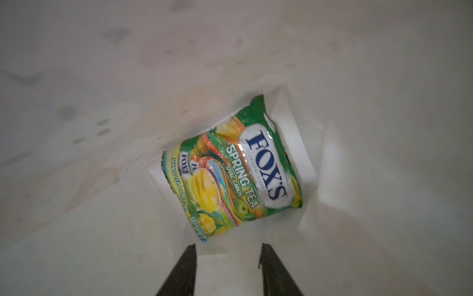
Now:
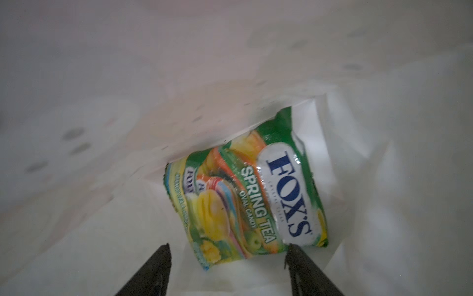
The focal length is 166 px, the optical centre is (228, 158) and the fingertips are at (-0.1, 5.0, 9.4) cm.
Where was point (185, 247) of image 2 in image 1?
[184, 226]
